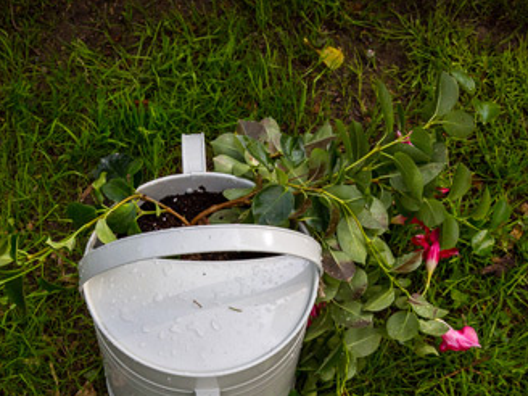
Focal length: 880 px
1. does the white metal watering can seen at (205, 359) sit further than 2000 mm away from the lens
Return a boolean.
false
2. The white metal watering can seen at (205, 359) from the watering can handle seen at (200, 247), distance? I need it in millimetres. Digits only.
124
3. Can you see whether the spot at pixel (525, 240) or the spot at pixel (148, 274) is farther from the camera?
spot at pixel (525, 240)
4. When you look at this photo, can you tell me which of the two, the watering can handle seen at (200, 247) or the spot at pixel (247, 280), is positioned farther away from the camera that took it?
spot at pixel (247, 280)
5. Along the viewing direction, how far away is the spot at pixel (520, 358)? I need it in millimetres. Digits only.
1024
